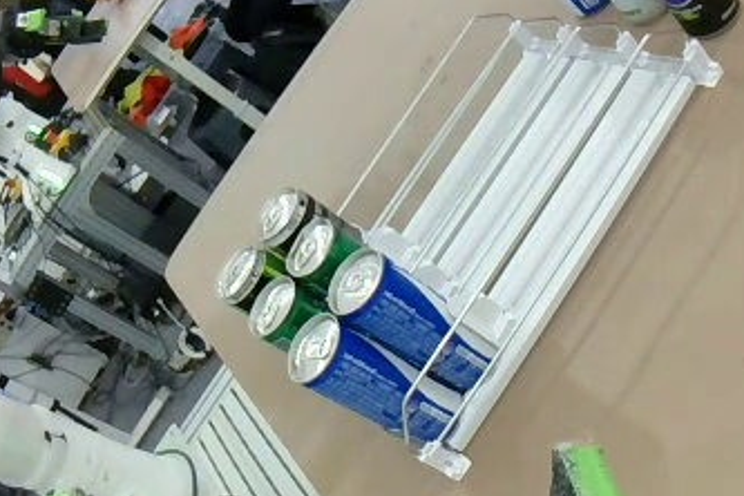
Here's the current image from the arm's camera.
(1) Tell me if the blue can at x=336, y=363 is wider than 4 inches.
Solution: No
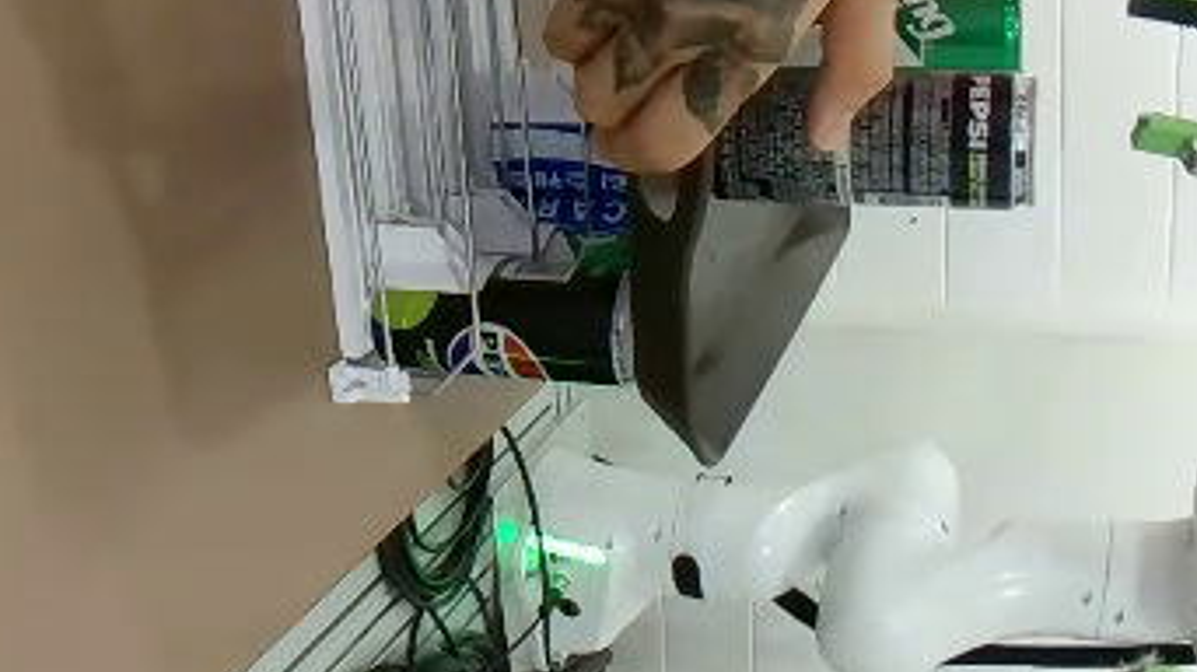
(2) Tell me if the black can at x=526, y=327 is wider than 1.1 inches.
Solution: Yes
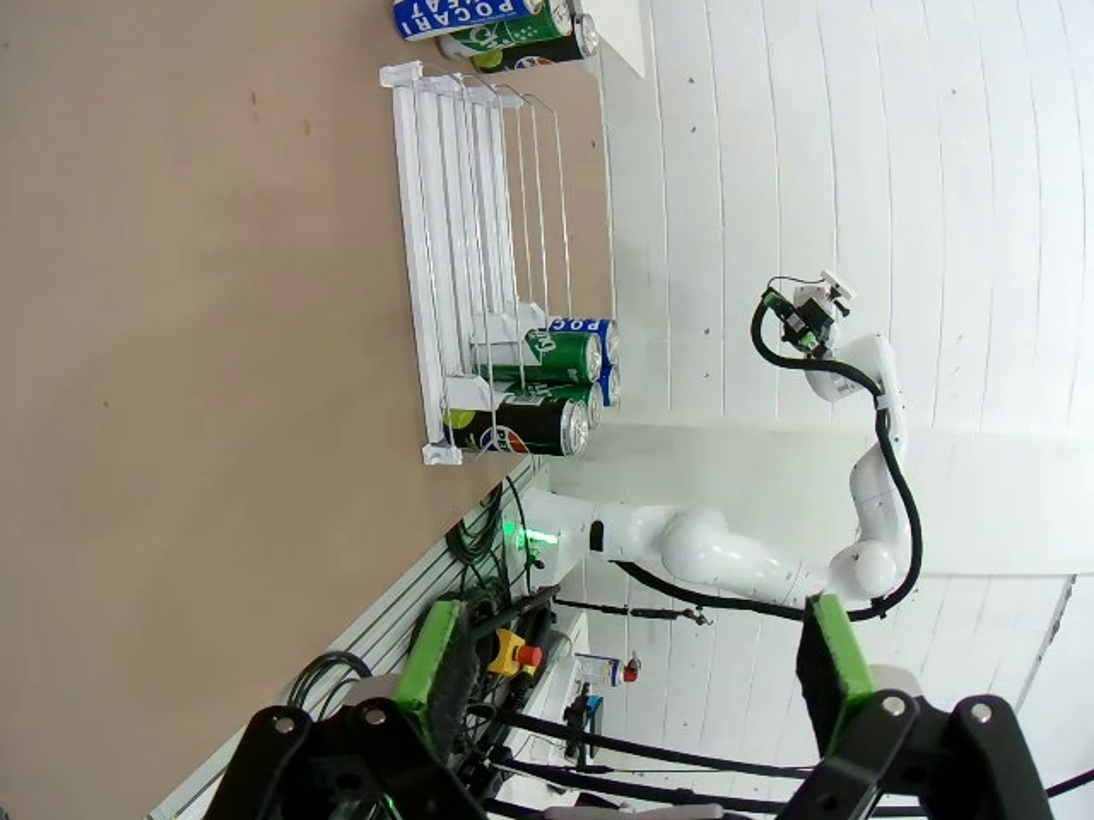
(3) Tell me if the green-and-black can at x=556, y=357 is wider than 1 inch.
Solution: Yes
